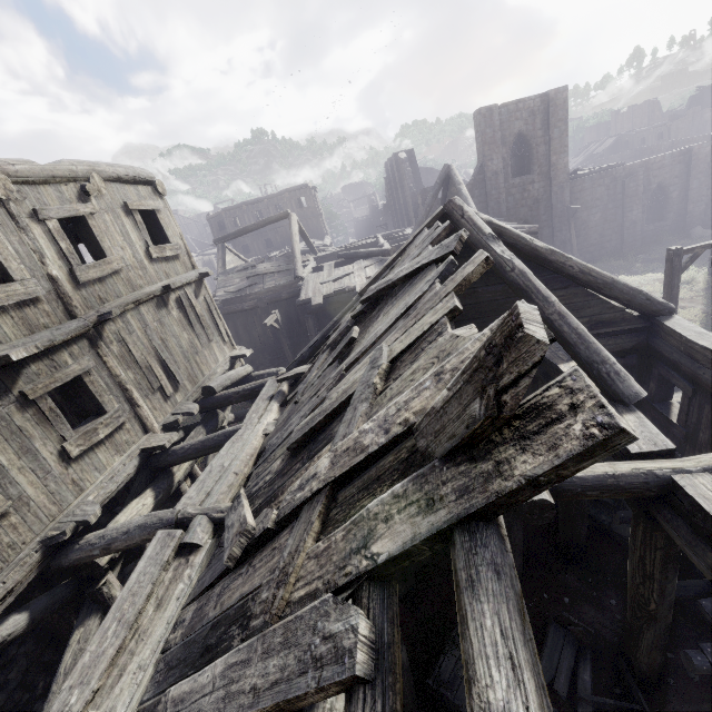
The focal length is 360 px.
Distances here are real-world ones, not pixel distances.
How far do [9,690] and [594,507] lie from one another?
42.7 ft

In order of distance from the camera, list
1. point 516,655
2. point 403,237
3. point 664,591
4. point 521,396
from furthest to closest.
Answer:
point 403,237 > point 664,591 > point 521,396 > point 516,655

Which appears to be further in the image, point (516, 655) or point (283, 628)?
point (283, 628)

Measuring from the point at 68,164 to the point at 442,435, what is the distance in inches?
380

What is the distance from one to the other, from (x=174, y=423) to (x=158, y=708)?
6281 mm

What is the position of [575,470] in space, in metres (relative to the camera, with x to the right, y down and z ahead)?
(0.79, 0.41, 1.29)

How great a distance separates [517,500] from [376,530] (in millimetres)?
792

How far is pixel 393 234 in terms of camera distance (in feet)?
82.3

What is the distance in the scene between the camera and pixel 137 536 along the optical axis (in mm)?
5223

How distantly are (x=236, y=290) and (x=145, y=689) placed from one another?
1706cm

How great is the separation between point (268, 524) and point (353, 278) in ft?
45.8

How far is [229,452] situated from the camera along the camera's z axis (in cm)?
641

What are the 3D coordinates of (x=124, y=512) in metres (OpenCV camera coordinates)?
(-4.40, 2.97, 6.76)

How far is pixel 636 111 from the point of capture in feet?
242

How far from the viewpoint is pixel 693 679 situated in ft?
19.8

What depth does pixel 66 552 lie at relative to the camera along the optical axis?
558cm

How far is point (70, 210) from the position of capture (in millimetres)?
7230

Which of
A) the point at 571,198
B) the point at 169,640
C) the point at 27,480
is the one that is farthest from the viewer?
the point at 571,198

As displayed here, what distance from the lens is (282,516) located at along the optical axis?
9.63 feet

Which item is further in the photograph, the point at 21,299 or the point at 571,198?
the point at 571,198

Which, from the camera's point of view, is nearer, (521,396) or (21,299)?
(521,396)

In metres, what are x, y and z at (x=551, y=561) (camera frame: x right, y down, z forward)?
(4.69, 4.93, 8.55)

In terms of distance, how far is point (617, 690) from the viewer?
606 cm
